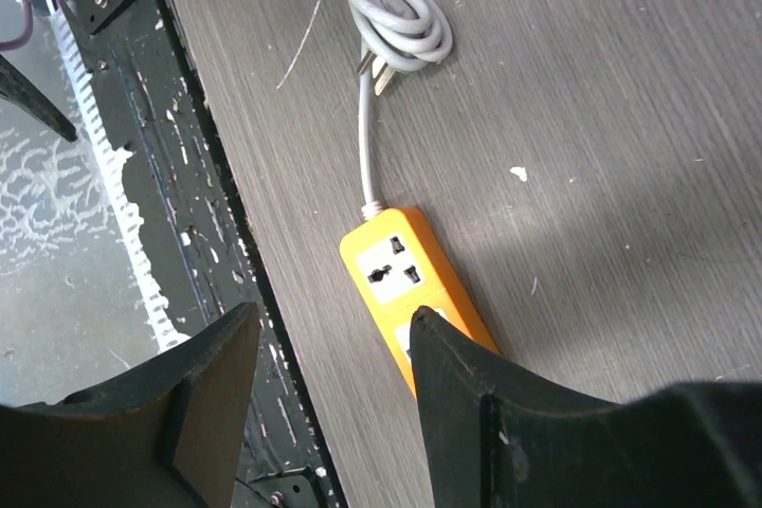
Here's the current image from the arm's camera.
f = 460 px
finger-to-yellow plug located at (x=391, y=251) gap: 4.9 inches
